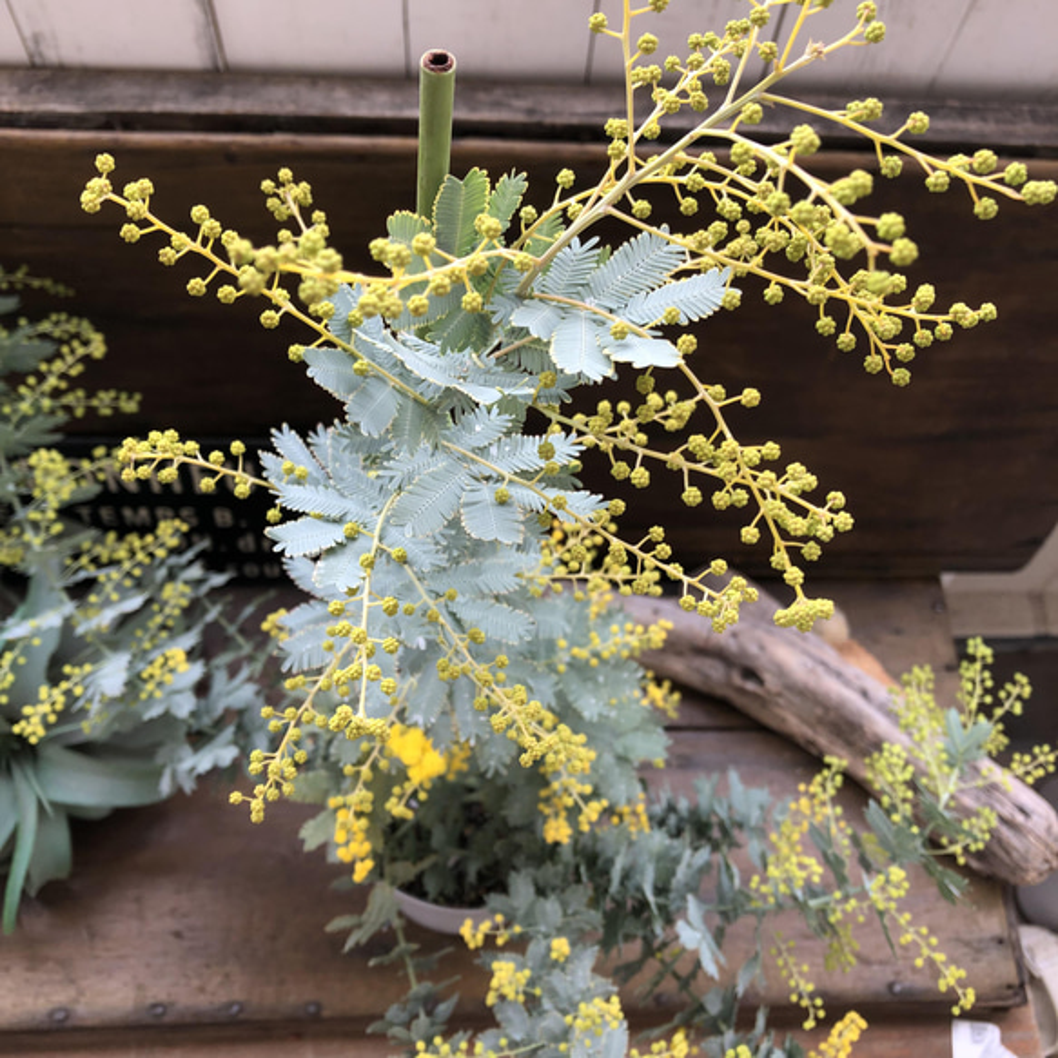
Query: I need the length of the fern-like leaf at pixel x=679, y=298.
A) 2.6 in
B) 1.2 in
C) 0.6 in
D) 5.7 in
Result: B)
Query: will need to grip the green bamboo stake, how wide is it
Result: 0.3 in.
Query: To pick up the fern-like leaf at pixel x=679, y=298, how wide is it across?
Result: 0.5 in.
